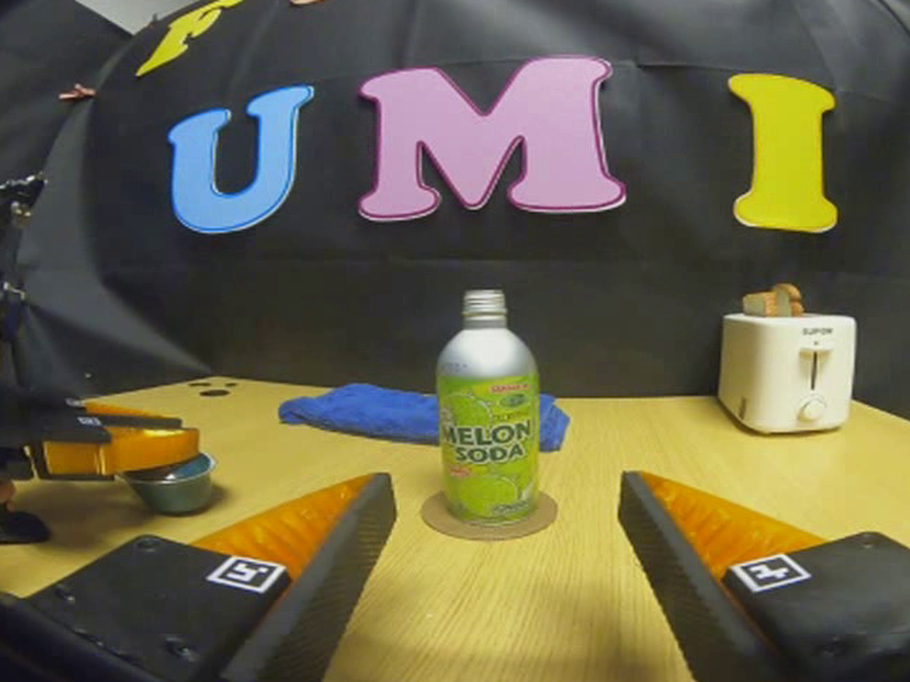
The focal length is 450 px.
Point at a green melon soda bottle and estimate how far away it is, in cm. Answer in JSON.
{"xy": [487, 426], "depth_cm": 28.2}
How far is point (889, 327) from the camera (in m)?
0.562
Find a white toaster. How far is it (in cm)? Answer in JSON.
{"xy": [786, 370], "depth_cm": 45.1}
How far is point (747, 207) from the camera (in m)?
0.568
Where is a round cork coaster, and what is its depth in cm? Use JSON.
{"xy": [488, 531], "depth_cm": 28.9}
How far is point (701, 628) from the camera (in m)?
0.067
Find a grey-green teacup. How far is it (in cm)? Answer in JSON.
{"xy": [173, 488], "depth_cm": 23.4}
